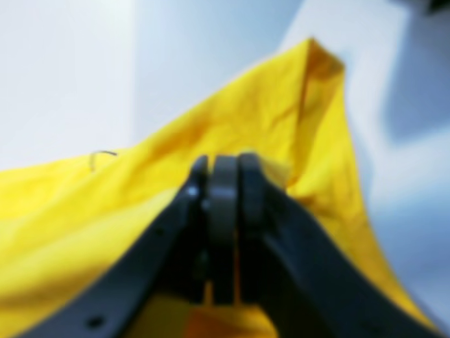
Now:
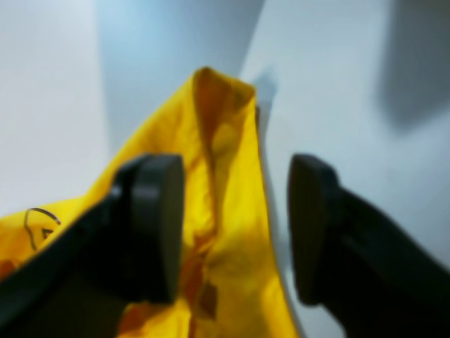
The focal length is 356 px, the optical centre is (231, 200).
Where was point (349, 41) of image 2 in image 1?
[367, 60]
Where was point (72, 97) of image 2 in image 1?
[103, 64]
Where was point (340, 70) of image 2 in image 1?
[356, 83]
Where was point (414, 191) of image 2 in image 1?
[405, 192]
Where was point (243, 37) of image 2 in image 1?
[275, 40]
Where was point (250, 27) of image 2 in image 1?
[283, 33]
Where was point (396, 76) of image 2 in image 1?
[403, 96]
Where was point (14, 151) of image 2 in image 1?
[35, 104]
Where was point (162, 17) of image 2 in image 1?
[201, 8]
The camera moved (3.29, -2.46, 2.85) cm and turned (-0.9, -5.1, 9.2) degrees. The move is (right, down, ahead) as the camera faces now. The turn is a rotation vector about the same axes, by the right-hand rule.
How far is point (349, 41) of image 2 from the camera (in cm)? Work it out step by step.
Same point in image 1: (367, 60)
Lens distortion: small
Without the rotation = (367, 60) rotated by (0.9, 5.1, -9.2) degrees = (380, 25)
Disparity in x = 380 - 349 = 31 px
Pixels from centre = 380 - 231 = 149 px
Depth = (focal length * move right - pixels from centre * move ahead) / disparity = (356 * 3.29 - 149 * 2.85) / 31 = (1171.24 - 424.65) / 31 = 746.59 / 31 = 24.1 cm
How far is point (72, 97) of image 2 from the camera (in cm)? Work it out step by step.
Same point in image 1: (103, 64)
Lens distortion: small
Without the rotation = (103, 64) rotated by (0.9, 5.1, -9.2) degrees = (117, 81)
Disparity in x = 117 - 72 = 45 px
Pixels from centre = 117 - 231 = -114 px
Depth = (focal length * move right - pixels from centre * move ahead) / disparity = (356 * 3.29 - (-114) * 2.85) / 45 = (1171.24 - (-324.9)) / 45 = 1496.14 / 45 = 33.2 cm
